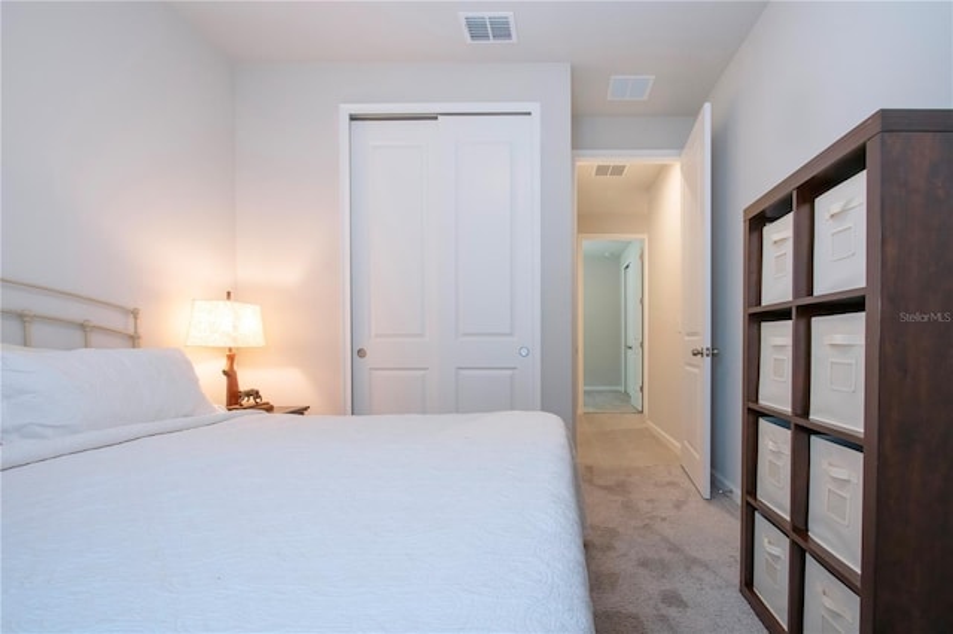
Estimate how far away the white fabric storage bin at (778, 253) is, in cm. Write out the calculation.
Endpoints: (778, 218), (776, 303)
True size: about 27.0 cm
Size in the image = sqrt((778 - 776)^2 + (303 - 218)^2) = 85 px
Focal length: about 450 px
Distance from the camera = focal length * true size / size in the image = 450 * 27.0 / 85 = 142.9 cm
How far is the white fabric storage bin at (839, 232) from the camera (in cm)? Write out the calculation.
Endpoints: (841, 182), (840, 291)
True size: about 26.8 cm
Size in the image = sqrt((841 - 840)^2 + (291 - 182)^2) = 109 px
Distance from the camera = focal length * true size / size in the image = 450 * 26.8 / 109 = 110.6 cm
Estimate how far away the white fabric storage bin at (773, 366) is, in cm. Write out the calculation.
Endpoints: (775, 321), (774, 408)
True size: about 28.0 cm
Size in the image = sqrt((775 - 774)^2 + (408 - 321)^2) = 87 px
Distance from the camera = focal length * true size / size in the image = 450 * 28.0 / 87 = 144.8 cm
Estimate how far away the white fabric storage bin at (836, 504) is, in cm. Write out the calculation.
Endpoints: (812, 435), (858, 571)
True size: about 35.8 cm
Size in the image = sqrt((858 - 812)^2 + (571 - 435)^2) = 144 px
Distance from the camera = focal length * true size / size in the image = 450 * 35.8 / 144 = 111.9 cm
